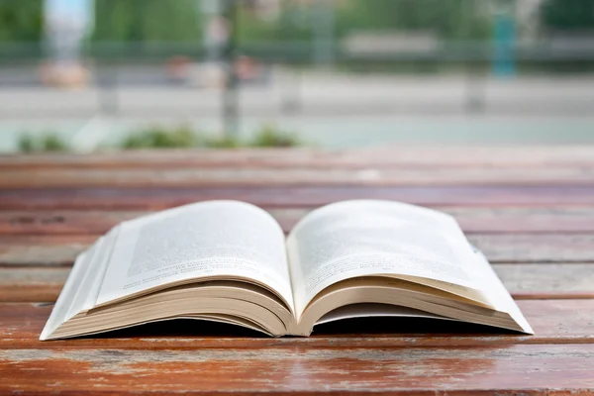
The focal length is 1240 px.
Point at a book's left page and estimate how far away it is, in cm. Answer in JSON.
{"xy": [178, 256], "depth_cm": 73.0}
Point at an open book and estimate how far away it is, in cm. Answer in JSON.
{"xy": [281, 271], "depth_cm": 72.6}
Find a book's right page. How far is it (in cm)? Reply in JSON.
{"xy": [384, 249], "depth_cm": 73.4}
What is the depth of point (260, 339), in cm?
69.5
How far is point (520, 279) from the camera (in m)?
0.794
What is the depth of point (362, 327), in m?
0.711
